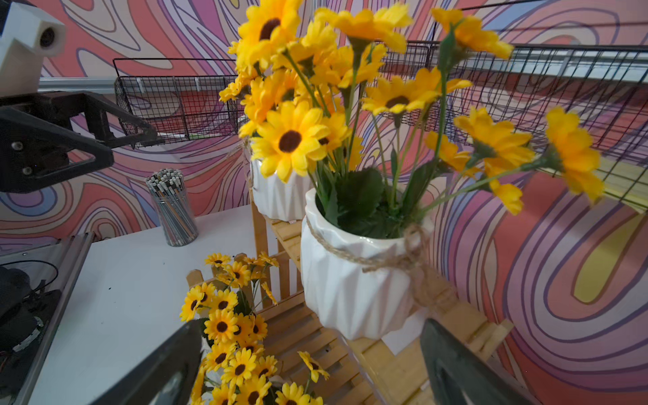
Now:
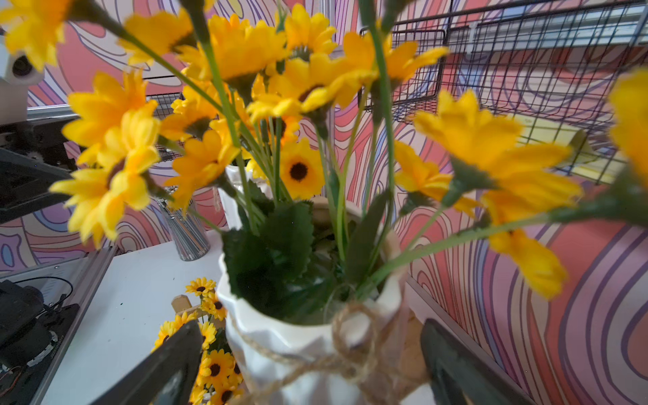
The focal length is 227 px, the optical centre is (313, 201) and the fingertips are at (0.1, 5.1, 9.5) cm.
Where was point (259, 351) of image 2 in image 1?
[349, 259]
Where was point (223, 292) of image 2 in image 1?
[324, 229]
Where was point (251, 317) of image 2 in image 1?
[349, 236]
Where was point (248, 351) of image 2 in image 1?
[337, 262]
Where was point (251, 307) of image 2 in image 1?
[347, 232]
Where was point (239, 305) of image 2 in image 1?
[339, 231]
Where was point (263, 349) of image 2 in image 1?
[353, 257]
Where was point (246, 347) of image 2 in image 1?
[335, 259]
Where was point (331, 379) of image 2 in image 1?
[397, 277]
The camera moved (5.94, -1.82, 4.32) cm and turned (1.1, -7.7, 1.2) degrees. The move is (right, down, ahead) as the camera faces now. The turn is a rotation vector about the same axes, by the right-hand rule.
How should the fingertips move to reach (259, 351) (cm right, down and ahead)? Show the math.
In image 1: (349, 259)
Lens distortion: small
With the camera's turn undone = (349, 259) rotated by (-1.1, 7.7, -1.2) degrees = (383, 264)
Shift in x = 383 - 259 = 124 px
Pixels from centre = 383 - 313 = 70 px
Depth = (focal length * move right - pixels from centre * move ahead) / shift = (227 * 5.94 - 70 * 4.32) / 124 = (1348.38 - 302.4) / 124 = 1045.98 / 124 = 8.4 cm
Right of the camera ~ -2.0 cm
Down from the camera ~ 5.2 cm
Offset = (right, down, depth) - fingertips = (-2.0, 5.2, 8.4) - (0.1, 5.1, 9.5) = (-2.1, 0.1, -1.1) cm
Between the fingers? maybe
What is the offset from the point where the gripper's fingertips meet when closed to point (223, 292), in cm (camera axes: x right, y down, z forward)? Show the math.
In image 1: (324, 229)
Lens distortion: small
With the camera's turn undone = (324, 229) rotated by (-1.1, 7.7, -1.2) degrees = (356, 233)
Shift in x = 356 - 223 = 133 px
Pixels from centre = 356 - 313 = 43 px
Depth = (focal length * move right - pixels from centre * move ahead) / shift = (227 * 5.94 - 43 * 4.32) / 133 = (1348.38 - 185.76) / 133 = 1162.62 / 133 = 8.7 cm
Right of the camera ~ -3.4 cm
Down from the camera ~ 3.2 cm
Offset = (right, down, depth) - fingertips = (-3.4, 3.2, 8.7) - (0.1, 5.1, 9.5) = (-3.5, -1.9, -0.8) cm
Between the fingers? no
